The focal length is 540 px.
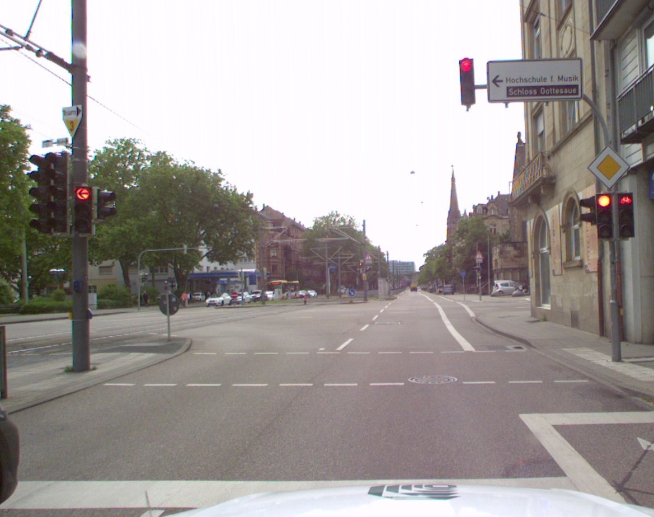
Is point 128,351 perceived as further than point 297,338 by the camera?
No

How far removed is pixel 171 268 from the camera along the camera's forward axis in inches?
3154

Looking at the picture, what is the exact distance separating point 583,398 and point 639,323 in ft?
20.0

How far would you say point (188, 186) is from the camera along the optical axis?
7080 cm

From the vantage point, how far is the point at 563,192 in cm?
1586

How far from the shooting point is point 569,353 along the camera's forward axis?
10.5m

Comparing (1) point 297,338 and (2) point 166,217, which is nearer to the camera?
(1) point 297,338

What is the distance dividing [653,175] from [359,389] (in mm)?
8220

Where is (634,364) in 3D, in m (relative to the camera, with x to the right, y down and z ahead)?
(5.36, 1.83, 8.76)

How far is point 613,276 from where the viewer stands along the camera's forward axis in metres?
12.0

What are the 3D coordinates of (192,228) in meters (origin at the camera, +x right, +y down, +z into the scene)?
(-16.30, -3.55, 71.35)

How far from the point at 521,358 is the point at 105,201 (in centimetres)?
826

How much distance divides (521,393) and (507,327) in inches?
452

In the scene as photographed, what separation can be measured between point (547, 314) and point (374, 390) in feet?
41.5

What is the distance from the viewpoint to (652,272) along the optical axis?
11.1 meters

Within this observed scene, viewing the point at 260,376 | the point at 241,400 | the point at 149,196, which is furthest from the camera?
the point at 149,196

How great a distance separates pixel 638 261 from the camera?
11363mm

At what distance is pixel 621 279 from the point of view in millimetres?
11843

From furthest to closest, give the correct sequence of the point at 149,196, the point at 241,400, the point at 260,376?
the point at 149,196 > the point at 260,376 > the point at 241,400

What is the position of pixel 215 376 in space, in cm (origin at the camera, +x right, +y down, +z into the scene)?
(-197, 214, 1026)

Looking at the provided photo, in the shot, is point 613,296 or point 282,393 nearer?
point 282,393

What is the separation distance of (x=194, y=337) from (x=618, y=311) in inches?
475

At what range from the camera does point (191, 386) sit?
8.44 meters
